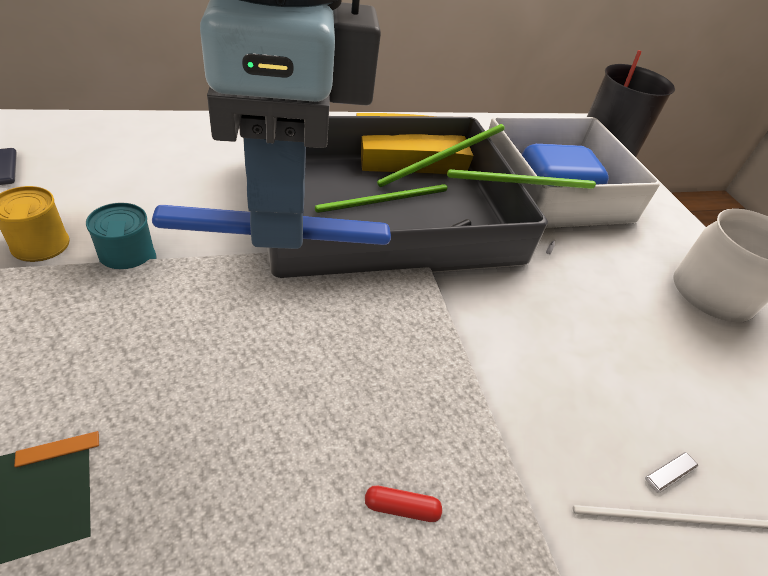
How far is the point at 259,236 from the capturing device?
294 millimetres

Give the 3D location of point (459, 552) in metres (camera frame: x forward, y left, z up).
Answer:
(0.341, -0.049, -0.173)

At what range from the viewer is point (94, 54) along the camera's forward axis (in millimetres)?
1320

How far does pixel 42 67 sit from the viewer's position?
1313mm

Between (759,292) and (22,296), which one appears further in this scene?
(759,292)

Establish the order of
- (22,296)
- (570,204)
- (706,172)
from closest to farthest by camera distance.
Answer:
(22,296) → (570,204) → (706,172)

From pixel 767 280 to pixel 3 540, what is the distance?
0.65 m

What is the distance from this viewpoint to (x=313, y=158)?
0.65 meters

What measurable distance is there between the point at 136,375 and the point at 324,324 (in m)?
0.15

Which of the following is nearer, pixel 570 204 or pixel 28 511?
pixel 28 511

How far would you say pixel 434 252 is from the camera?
1.698 feet

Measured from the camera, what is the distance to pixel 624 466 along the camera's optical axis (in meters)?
0.41

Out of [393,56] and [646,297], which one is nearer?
[646,297]

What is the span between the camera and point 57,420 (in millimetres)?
368

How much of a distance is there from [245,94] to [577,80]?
176.0 cm

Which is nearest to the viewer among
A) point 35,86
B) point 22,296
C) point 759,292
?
point 22,296

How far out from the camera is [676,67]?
176.4 cm

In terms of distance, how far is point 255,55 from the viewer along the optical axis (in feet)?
0.64

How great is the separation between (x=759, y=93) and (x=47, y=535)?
2436 mm

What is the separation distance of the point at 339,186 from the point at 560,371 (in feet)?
1.06

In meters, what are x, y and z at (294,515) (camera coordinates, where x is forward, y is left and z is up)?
(0.344, 0.059, -0.150)

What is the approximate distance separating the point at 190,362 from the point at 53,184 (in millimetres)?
302

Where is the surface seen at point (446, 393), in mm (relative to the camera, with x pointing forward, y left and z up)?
(427, -51, -86)
